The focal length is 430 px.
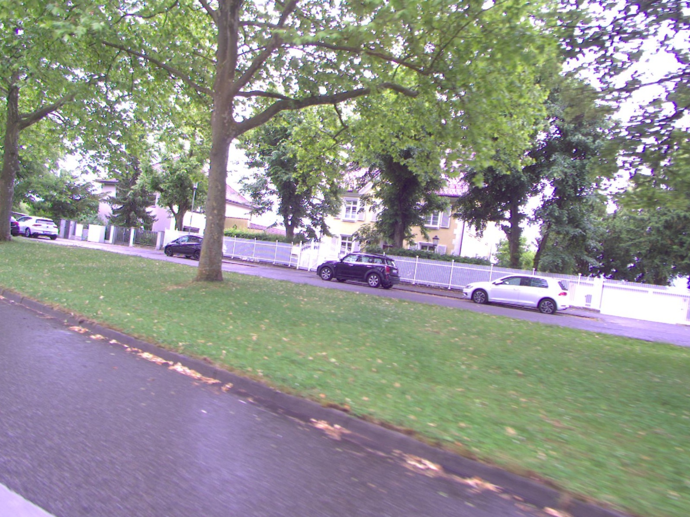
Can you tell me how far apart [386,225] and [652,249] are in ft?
54.0

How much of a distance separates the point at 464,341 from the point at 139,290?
25.1ft

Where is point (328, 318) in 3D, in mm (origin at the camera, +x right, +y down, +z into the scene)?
(-336, 1182, 8636)

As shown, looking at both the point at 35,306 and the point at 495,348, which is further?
the point at 35,306

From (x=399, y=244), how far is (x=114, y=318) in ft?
69.4

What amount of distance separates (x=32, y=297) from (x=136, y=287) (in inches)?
90.7

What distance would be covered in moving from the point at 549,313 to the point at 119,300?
49.0 ft

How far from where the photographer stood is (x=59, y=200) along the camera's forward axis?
138 ft

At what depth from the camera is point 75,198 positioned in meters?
45.6

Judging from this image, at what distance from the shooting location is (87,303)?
8336mm

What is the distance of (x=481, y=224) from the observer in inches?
1056

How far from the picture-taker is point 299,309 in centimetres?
947

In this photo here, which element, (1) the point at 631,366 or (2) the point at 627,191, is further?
(2) the point at 627,191

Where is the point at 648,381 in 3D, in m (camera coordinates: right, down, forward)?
(4.35, 1.69, 5.95)

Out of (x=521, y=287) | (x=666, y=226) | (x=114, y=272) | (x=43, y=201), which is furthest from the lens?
(x=43, y=201)

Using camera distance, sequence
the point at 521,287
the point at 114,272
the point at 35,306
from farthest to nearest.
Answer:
the point at 521,287
the point at 114,272
the point at 35,306

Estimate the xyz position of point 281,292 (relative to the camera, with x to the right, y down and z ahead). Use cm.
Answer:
(-171, 90, 1159)

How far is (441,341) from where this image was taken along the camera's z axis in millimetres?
7649

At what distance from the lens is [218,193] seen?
38.0 ft

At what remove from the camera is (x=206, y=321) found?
7.61m

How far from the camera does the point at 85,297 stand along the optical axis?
29.2 ft

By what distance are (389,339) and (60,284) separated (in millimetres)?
8303

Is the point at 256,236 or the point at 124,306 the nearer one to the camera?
the point at 124,306
